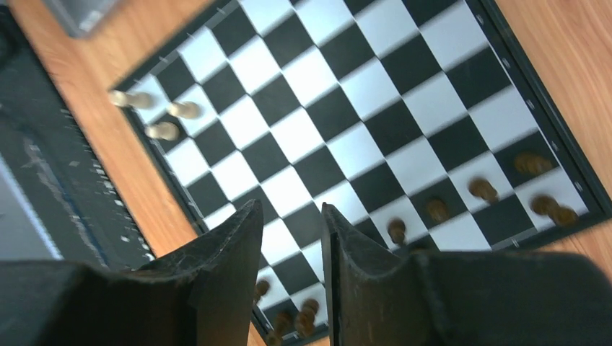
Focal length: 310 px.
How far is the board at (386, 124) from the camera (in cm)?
26.0
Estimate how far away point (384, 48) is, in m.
0.241
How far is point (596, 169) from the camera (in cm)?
24.0
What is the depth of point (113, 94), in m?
0.268
